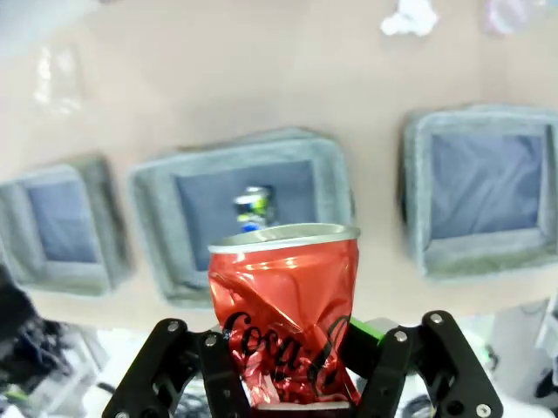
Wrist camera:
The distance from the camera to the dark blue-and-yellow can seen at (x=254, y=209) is 16 inches.
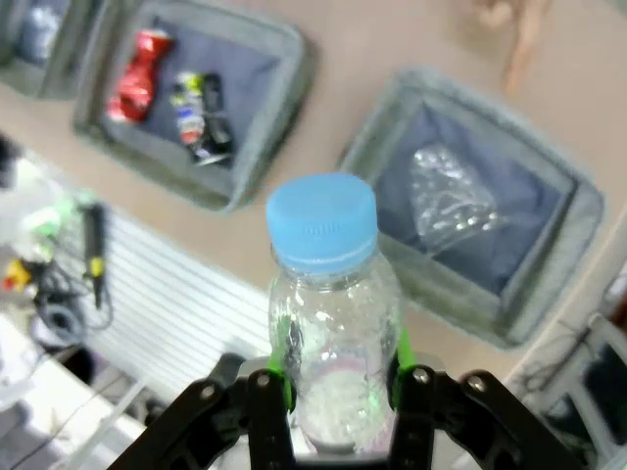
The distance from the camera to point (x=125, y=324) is 31 inches.
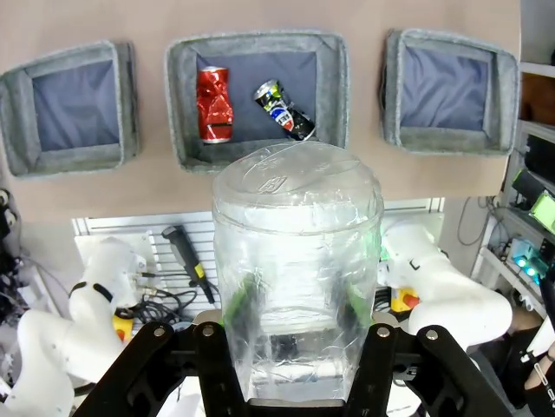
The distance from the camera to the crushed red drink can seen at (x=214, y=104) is 19 inches.
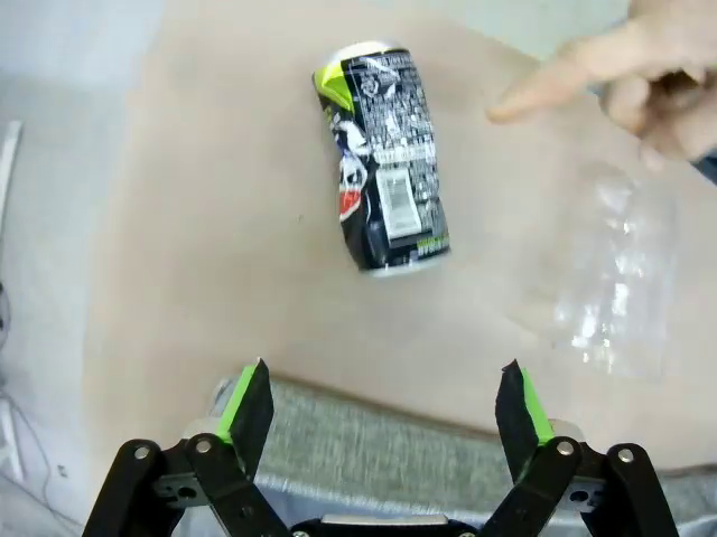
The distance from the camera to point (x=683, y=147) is 6 inches.
